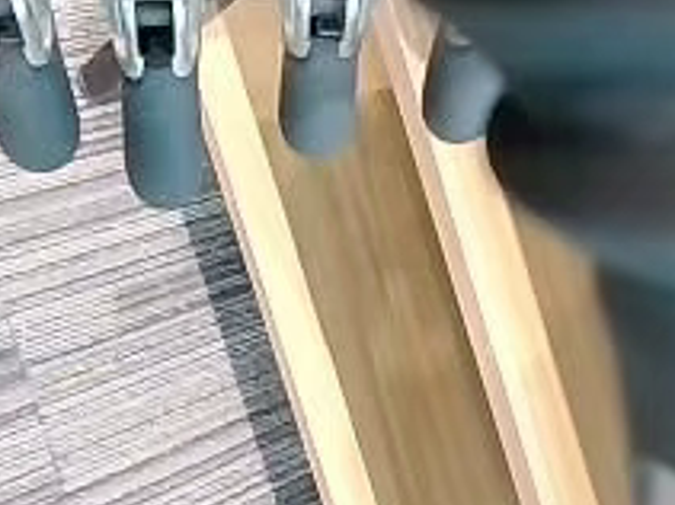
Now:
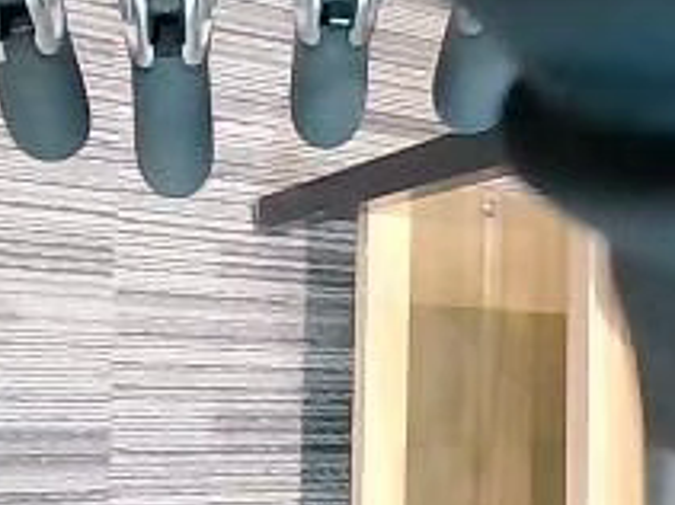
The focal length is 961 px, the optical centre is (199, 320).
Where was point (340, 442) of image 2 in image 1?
[242, 281]
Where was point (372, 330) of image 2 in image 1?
[230, 163]
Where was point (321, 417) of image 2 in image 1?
[218, 263]
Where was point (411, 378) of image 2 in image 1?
[280, 191]
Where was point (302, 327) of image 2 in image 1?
hidden
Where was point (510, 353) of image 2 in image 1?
[367, 133]
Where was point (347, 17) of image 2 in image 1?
on the gripper
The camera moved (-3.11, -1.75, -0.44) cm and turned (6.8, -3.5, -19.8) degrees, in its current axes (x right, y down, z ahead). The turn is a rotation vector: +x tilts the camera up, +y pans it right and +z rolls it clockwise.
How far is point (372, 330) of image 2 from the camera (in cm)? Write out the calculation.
Same point in image 1: (230, 163)
Lens distortion: small
Corrected for the turn = (230, 163) rotated by (-6.8, 3.5, 19.8) degrees = (319, 305)
Shift in x = 319 − 372 = -53 px
Pixels from centre = 319 − 199 = 120 px
Depth = (focal length × move right − pixels from centre × move ahead) ÷ shift = (961 × (-3.11) − 120 × (-0.44)) ÷ (-53) = (-2988.71 − (-52.8)) ÷ (-53) = -2935.91 ÷ (-53) = 55.4 cm
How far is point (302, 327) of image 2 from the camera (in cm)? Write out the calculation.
Same point in image 1: hidden, so can't triangulate
Depth by eye ≈ 64.4 cm
